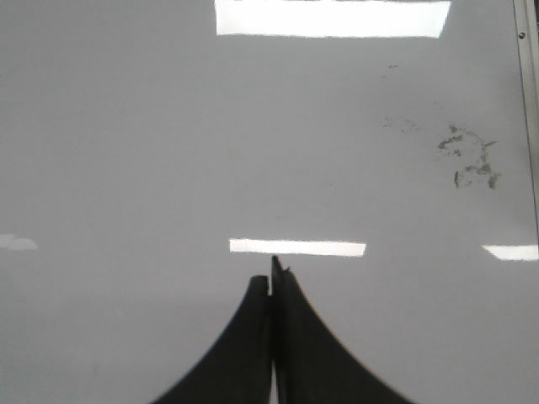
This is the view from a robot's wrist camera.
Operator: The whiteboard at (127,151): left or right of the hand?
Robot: left
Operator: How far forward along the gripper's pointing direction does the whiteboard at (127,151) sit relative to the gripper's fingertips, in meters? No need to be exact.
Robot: 0.24
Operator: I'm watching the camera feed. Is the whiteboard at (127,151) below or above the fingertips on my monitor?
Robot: above
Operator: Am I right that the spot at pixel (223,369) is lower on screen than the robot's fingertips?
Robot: yes
